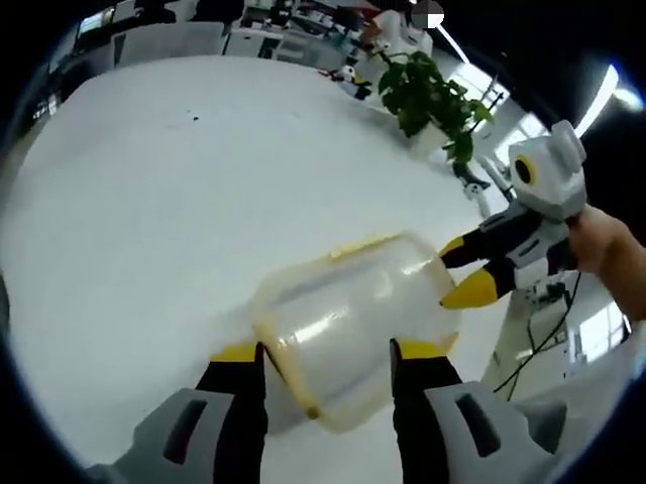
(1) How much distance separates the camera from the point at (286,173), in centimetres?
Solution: 27.6 centimetres.
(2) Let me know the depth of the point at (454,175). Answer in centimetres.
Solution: 64.6 centimetres.
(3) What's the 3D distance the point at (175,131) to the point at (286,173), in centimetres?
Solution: 19.7 centimetres.
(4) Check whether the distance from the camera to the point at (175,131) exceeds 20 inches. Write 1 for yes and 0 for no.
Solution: 0
